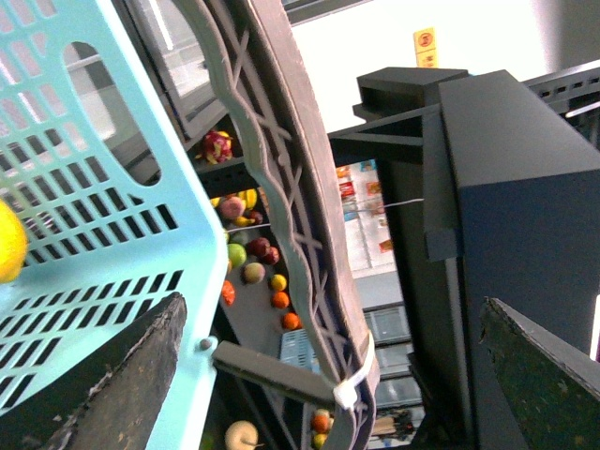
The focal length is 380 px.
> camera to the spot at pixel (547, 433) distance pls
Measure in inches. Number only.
3
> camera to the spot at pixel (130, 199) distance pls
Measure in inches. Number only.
12
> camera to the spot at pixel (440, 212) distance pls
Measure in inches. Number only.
14
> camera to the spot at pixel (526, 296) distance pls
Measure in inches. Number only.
13
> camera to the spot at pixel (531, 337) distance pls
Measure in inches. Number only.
3
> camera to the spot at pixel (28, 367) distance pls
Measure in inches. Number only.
10
